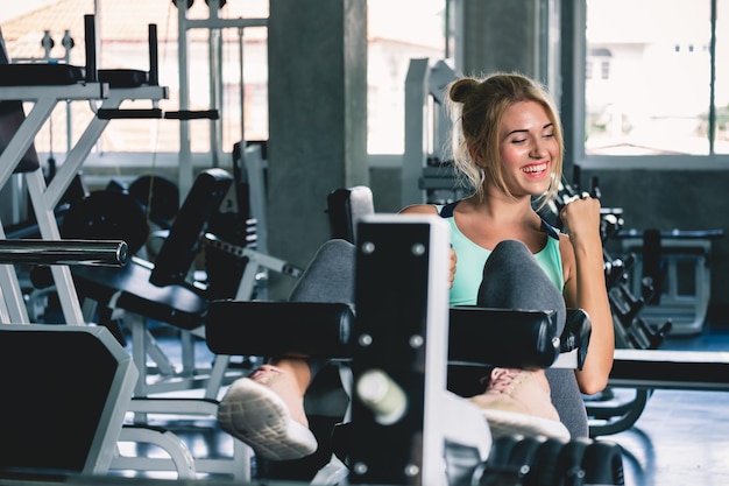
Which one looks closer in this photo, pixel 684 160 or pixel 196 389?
pixel 196 389

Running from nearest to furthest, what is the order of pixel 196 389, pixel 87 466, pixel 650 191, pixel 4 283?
1. pixel 87 466
2. pixel 4 283
3. pixel 196 389
4. pixel 650 191

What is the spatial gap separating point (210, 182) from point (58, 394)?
7.97ft

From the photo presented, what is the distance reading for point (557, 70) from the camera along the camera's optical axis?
34.8 feet

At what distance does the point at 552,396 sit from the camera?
2.31 metres

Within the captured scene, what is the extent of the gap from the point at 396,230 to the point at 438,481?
9.7 inches

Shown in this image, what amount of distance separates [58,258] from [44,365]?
953 millimetres

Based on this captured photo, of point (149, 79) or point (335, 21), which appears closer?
point (149, 79)

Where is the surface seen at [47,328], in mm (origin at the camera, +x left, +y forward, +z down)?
(583, 2974, 156)

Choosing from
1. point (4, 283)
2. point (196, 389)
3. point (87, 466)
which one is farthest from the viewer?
point (196, 389)

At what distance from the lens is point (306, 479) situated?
4.59 metres

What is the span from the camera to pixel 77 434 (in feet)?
9.26

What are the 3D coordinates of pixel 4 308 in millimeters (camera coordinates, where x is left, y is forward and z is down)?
(816, 3667, 148)

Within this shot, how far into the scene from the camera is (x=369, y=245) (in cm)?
148

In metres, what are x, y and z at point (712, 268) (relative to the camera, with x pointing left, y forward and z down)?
(-2.19, 10.19, 0.16)

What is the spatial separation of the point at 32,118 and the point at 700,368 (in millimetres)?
1688

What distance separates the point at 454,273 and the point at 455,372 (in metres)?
0.28

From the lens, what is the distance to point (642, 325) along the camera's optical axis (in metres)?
6.76

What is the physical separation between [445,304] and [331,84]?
186 inches

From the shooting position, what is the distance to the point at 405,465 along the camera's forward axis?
4.85 feet

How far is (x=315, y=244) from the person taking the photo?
20.7 ft

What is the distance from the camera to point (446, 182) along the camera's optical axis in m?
6.63

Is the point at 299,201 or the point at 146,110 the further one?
the point at 299,201
